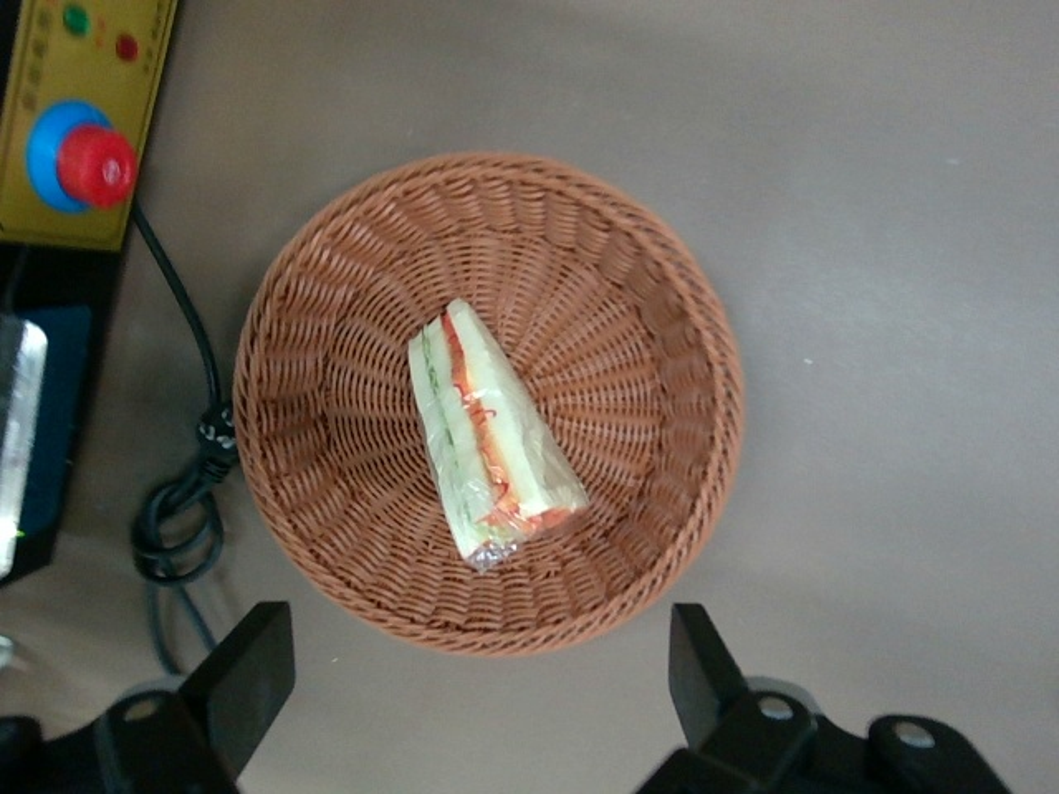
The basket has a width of 290 millimetres.
